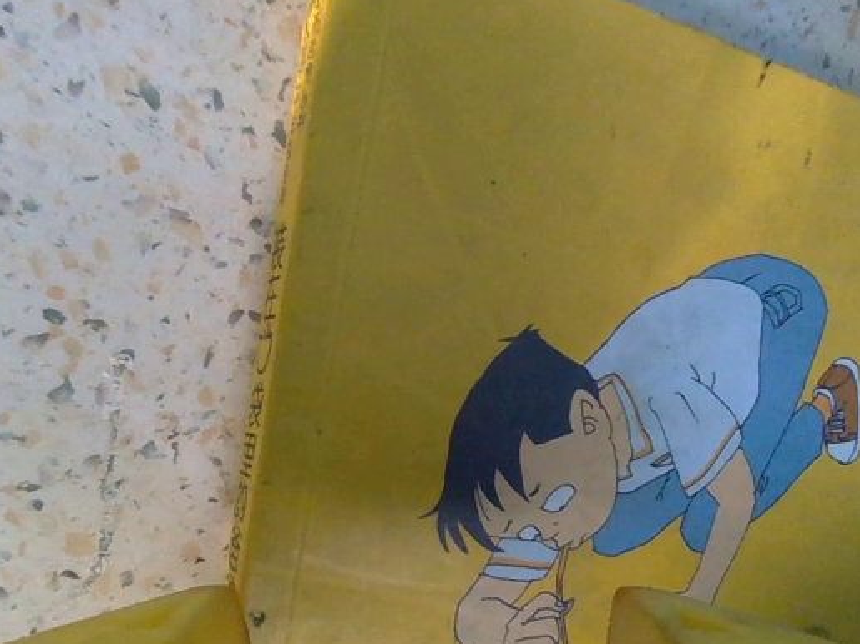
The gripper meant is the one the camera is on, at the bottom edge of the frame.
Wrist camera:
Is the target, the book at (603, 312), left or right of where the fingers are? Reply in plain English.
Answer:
Horizontally, the book at (603, 312) is offset from the gripper to the right.
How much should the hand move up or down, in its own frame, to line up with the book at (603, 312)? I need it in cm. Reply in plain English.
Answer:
The up/down move of the end effector in its own frame that lines it up with the book at (603, 312) is 3.6 cm up.
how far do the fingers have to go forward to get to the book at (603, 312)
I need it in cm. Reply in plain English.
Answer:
The gripper's remaining advance to be level with the book at (603, 312) is 2.9 cm.
